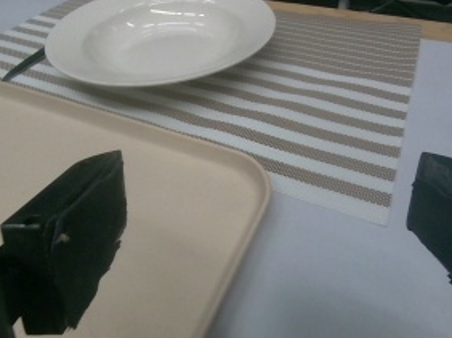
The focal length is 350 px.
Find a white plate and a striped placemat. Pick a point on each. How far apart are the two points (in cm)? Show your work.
White plate: at (162, 34), depth ≈ 37.1 cm
Striped placemat: at (303, 108), depth ≈ 28.2 cm
Offset in the image plane ≈ 16.0 cm
Depth offset = 37.1 - 28.2 = 8.9 cm
Total distance = √(offset in the image plane² + depth offset²) = √(16.0² + 8.9²) = 18.3 cm
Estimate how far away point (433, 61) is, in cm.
32.5
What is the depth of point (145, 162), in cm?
24.3
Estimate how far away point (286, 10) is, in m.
0.467
